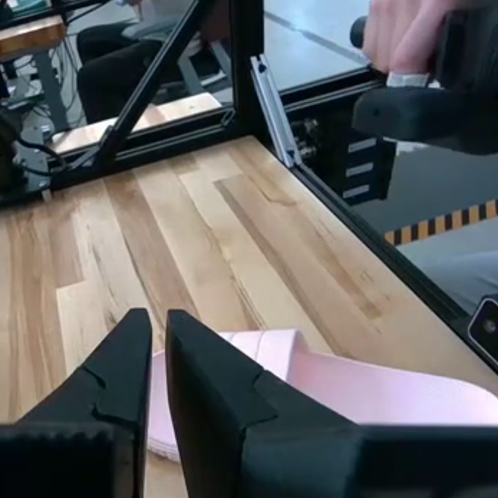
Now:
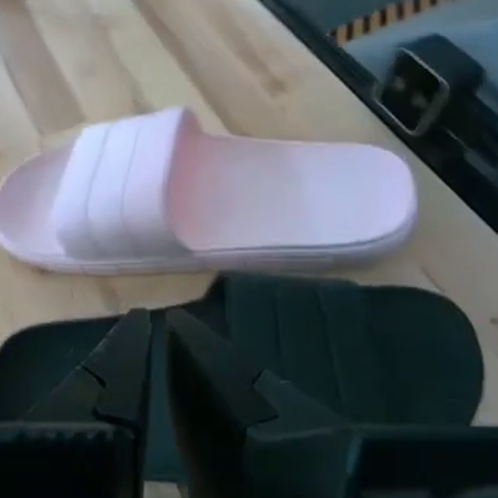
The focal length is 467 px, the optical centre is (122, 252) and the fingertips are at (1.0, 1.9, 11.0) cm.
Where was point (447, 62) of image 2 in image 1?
out of view
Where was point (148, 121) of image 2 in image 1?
[267, 335]
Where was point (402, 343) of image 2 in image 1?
out of view
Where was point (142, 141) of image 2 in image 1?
[263, 350]
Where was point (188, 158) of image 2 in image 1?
[299, 371]
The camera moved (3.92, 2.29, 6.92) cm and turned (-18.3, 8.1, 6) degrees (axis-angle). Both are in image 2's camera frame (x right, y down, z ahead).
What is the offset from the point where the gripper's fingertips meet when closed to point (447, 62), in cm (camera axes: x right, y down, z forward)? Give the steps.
Same point in image 1: out of view, so can't triangulate
Depth by eye ≈ 26.2 cm
Right of the camera ≈ 18.5 cm
Down from the camera ≈ -10.8 cm
From the fingertips = (right, down, depth) - fingertips = (18.5, -10.8, 26.2) - (1.0, 1.9, 11.0) = (17.5, -12.7, 15.2) cm
Between the fingers? no
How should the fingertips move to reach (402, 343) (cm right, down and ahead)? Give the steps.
Same point in image 1: out of view, so can't triangulate
Depth by eye ≈ 20.7 cm
Right of the camera ≈ 12.6 cm
Down from the camera ≈ 4.1 cm
From the fingertips = (right, down, depth) - fingertips = (12.6, 4.1, 20.7) - (1.0, 1.9, 11.0) = (11.6, 2.2, 9.7) cm
Between the fingers? no
